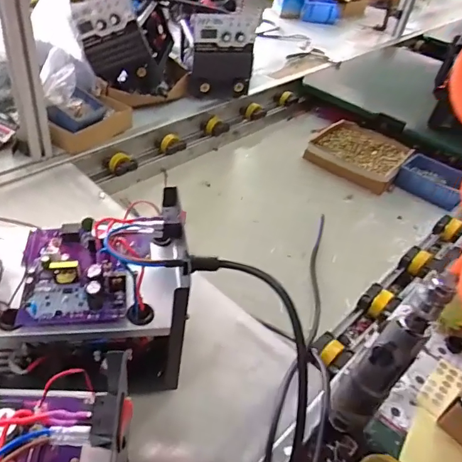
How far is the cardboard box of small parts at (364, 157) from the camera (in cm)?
108.1
